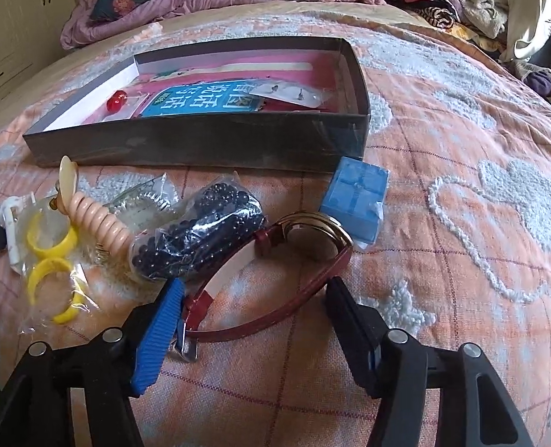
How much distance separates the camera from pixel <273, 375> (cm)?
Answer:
9.7 cm
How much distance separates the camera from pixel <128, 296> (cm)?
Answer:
12.3 cm
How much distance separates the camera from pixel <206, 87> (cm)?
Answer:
25.7 cm
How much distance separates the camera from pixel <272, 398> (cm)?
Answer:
9.1 cm
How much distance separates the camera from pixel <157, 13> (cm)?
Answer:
106.8 cm
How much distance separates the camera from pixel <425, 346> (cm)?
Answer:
7.2 cm
